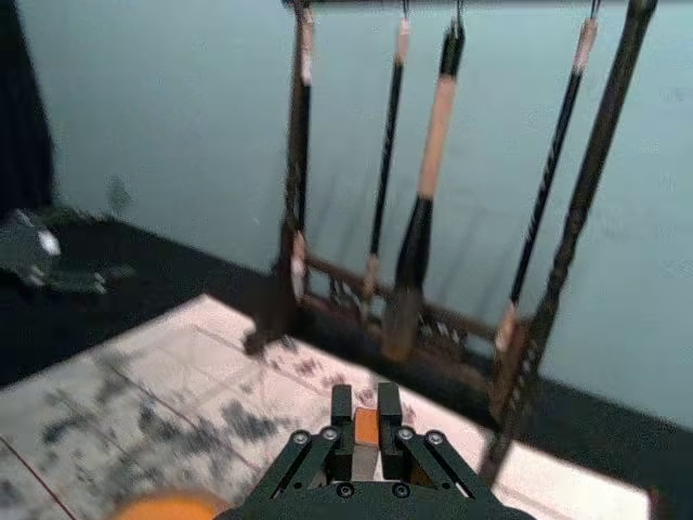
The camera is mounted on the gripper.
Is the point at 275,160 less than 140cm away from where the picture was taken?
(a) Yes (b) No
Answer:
(a)
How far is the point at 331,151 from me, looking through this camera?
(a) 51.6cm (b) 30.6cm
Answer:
(a)
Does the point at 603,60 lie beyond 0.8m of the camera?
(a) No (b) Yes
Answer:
(a)
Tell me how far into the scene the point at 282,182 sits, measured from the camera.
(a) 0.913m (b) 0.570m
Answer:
(b)
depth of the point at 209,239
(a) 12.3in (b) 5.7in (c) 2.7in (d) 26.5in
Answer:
(d)
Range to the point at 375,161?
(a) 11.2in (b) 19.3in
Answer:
(b)
